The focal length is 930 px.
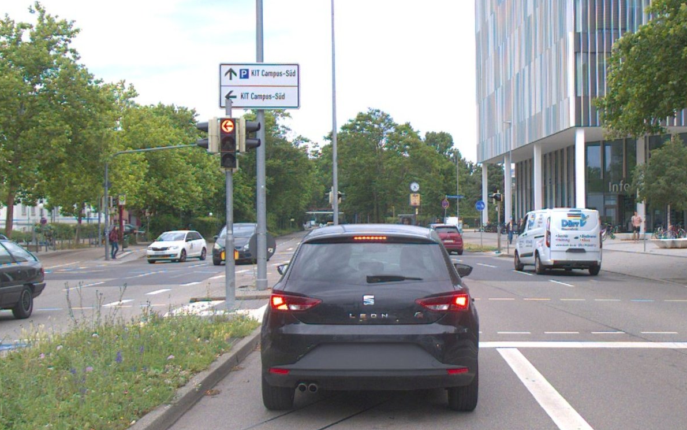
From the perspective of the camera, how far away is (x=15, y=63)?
49.1 metres

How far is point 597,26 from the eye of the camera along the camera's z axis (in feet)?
228

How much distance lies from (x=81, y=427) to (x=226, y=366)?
112 inches

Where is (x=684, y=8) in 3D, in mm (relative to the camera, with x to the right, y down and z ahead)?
(8409, -4864, 22518)

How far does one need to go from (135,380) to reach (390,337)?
245 centimetres

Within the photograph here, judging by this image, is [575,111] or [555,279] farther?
[575,111]

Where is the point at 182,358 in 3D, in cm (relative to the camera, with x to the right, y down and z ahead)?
(-153, 130, 900)

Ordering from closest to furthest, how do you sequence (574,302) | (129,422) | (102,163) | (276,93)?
(129,422) → (574,302) → (276,93) → (102,163)

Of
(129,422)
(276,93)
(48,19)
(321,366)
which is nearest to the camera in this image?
(129,422)

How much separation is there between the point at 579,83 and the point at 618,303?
55.0 metres

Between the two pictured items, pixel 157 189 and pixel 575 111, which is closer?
pixel 575 111

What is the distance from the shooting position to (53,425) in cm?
634

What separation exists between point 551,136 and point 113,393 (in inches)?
2899

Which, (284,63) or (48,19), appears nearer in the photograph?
(284,63)

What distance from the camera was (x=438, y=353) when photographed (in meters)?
6.82

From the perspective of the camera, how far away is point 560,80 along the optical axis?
72.2 metres

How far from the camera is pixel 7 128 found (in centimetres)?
4884

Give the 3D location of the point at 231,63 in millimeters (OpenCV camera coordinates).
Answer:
(-2403, -3116, 20409)

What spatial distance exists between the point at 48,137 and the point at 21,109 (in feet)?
17.8

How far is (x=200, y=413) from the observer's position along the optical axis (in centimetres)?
734

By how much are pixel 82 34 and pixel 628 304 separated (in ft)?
134

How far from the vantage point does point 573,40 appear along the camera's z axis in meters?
69.3

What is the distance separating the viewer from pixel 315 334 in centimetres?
674
